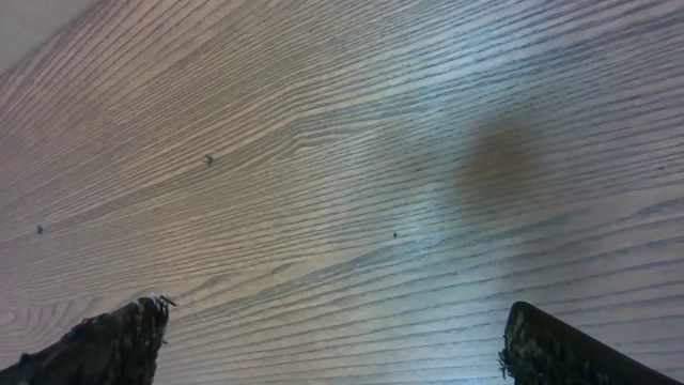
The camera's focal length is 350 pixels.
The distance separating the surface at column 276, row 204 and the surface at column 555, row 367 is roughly 9 inches.
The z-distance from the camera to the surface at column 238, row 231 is 11 inches.
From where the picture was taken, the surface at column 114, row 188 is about 13 inches away.
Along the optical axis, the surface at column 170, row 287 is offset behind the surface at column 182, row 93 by 2 inches.
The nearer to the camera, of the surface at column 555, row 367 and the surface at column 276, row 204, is the surface at column 555, row 367.
